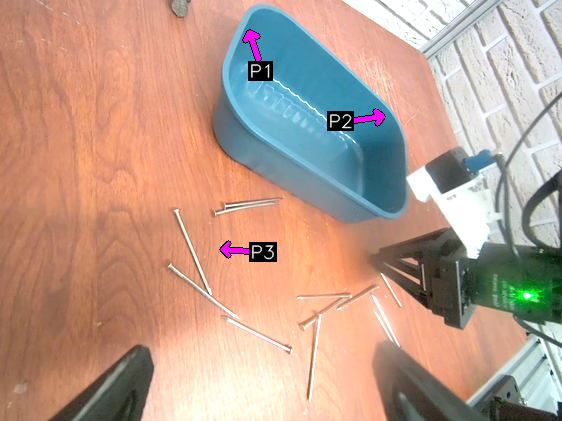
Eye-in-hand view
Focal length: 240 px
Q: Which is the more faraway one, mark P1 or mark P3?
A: mark P1
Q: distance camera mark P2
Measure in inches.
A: approx. 13.3 in
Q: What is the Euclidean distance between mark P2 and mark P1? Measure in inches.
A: approx. 7.9 in
